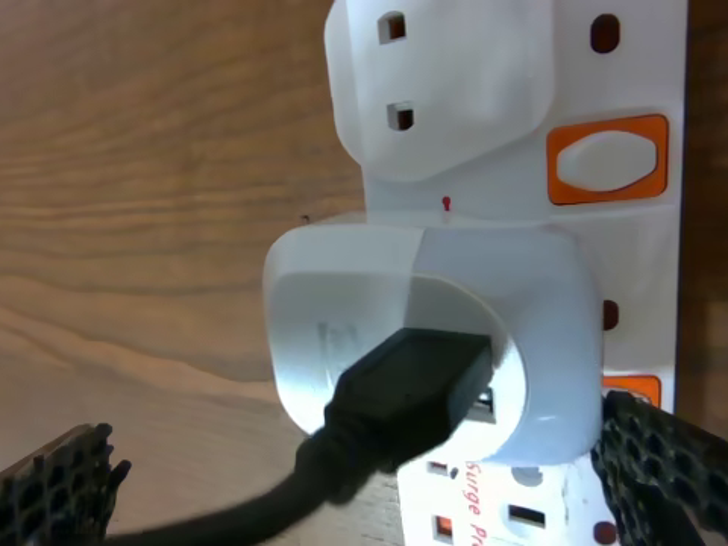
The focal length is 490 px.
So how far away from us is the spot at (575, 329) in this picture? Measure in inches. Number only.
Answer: 3
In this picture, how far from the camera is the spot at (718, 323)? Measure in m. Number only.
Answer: 0.12
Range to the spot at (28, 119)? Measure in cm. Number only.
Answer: 21
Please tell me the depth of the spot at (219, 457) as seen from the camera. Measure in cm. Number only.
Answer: 22
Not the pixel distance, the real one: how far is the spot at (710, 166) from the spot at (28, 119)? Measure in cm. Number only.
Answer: 26
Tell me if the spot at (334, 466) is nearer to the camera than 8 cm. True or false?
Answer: True
